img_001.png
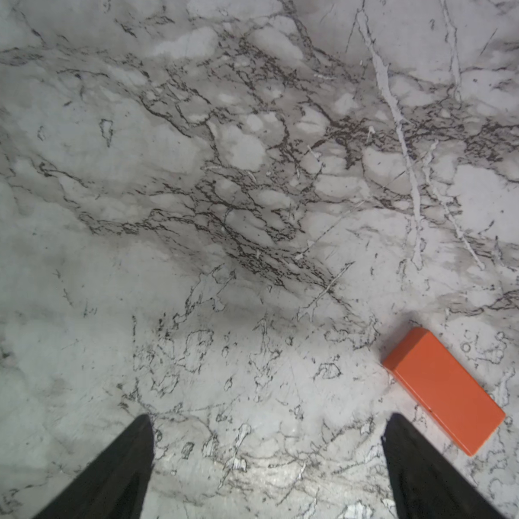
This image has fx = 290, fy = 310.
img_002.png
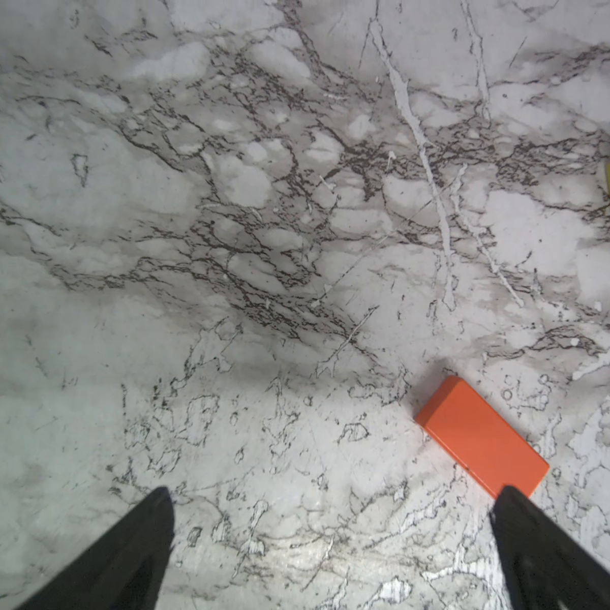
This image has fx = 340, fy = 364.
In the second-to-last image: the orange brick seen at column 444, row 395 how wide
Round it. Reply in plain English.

Around 3 centimetres across.

